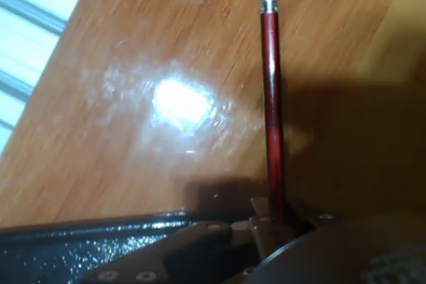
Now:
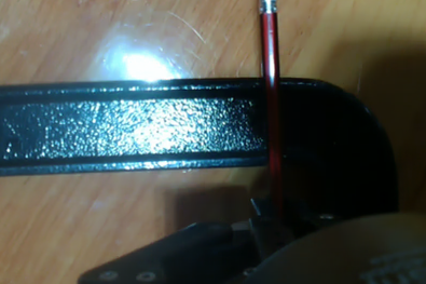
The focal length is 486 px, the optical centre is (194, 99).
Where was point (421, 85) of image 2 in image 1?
[417, 209]
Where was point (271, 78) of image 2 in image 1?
hidden
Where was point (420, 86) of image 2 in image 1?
[416, 210]
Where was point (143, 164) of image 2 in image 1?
out of view
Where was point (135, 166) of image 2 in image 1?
out of view
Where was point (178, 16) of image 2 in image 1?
[185, 154]
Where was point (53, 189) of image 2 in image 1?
out of view
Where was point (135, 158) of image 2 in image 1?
out of view
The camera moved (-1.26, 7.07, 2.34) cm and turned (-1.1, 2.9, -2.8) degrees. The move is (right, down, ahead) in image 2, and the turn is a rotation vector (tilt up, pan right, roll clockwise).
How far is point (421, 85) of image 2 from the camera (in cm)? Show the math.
In image 1: (417, 209)
Lens distortion: small
Corrected for the turn = (417, 209) rotated by (1.1, -2.9, 2.8) degrees = (382, 207)
Parallax in y = 207 - 85 = 122 px
Pixels from centre = 207 - 99 = 108 px
Depth = (focal length × move down - pixels from centre × move ahead) / parallax = (486 × 7.07 - 108 × 2.34) / 122 = (3436.02 - 252.72) / 122 = 3183.3 / 122 = 26.1 cm
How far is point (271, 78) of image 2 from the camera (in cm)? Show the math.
In image 1: hidden, so can't triangulate
Estimated depth ≈ 25.5 cm
